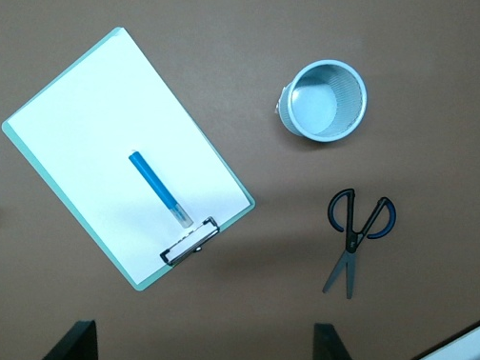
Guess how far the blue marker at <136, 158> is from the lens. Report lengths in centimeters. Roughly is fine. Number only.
51
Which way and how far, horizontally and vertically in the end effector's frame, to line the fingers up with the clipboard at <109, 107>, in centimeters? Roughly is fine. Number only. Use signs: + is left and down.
16, -15
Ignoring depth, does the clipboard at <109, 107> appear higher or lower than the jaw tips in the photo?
higher
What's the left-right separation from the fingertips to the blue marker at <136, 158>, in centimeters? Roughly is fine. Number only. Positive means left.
12
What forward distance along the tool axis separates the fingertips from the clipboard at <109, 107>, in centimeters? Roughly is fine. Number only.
37
